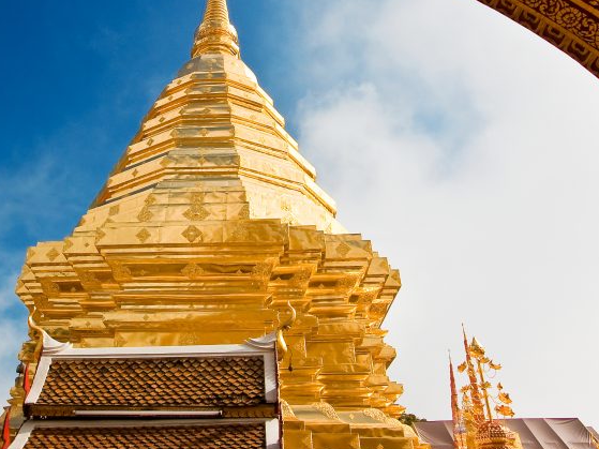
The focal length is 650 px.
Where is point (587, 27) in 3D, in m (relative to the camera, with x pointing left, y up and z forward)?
(-1.70, 1.19, 4.00)

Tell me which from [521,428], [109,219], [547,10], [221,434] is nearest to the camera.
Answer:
[547,10]

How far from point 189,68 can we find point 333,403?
995cm

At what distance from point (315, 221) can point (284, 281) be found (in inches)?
90.7

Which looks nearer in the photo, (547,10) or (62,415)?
(547,10)

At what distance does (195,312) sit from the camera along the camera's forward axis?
9.84 m

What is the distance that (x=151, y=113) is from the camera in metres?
15.5

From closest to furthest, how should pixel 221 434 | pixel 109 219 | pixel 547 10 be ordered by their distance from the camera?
1. pixel 547 10
2. pixel 221 434
3. pixel 109 219

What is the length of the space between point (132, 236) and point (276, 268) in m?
2.36

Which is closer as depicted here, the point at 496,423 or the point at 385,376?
the point at 385,376

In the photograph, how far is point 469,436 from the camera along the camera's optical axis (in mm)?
15793

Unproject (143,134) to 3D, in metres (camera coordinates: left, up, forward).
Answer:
(3.72, 2.12, 14.80)

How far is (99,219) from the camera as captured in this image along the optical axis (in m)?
11.7

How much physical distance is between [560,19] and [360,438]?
613 cm

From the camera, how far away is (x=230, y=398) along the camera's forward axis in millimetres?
6081

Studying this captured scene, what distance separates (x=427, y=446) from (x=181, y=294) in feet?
13.3

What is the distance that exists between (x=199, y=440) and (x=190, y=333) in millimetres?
4153

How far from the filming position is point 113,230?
10.3 meters

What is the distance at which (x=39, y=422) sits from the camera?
5763 millimetres

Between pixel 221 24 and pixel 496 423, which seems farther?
pixel 221 24

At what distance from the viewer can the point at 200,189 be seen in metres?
11.5

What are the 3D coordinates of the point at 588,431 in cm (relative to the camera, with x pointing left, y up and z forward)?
(-1366, -974, 3468)

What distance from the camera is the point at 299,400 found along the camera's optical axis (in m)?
9.42
